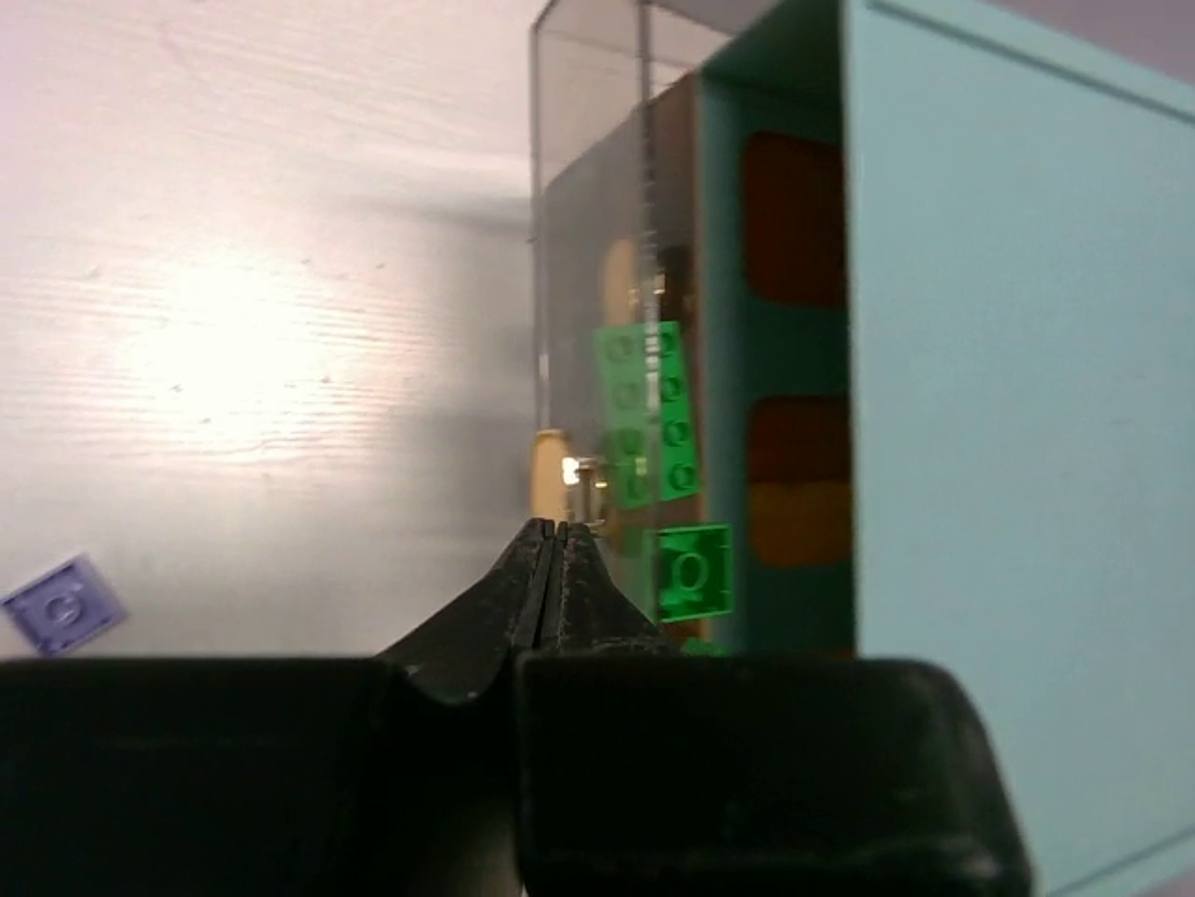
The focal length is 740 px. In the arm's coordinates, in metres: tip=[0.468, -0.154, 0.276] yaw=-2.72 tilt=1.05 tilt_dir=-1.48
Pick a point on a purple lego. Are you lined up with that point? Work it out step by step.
Purple lego: pixel (60, 612)
Spot straight below the gripper: (330, 521)
Error right in the picture ~ -0.113 m
Error up in the picture ~ -0.039 m
Picture right, in the arm's axes = (cos(yaw), sin(yaw)) = (cos(-2.72), sin(-2.72)) = (-0.912, -0.409)
Picture up, in the arm's axes = (-sin(yaw), cos(yaw)) = (0.409, -0.912)
Move = error right * picture right + error up * picture up = -0.113 * (-0.912, -0.409) + (-0.039) * (0.409, -0.912) = (0.087, 0.082) m
Target = tip + move = (0.468, -0.154) + (0.087, 0.082) = (0.555, -0.072) m
Length of the move = sqrt(0.087**2 + 0.082**2) = 0.120 m
Lined up (within 0.02 m)? 0.120 >= 0.02, so no
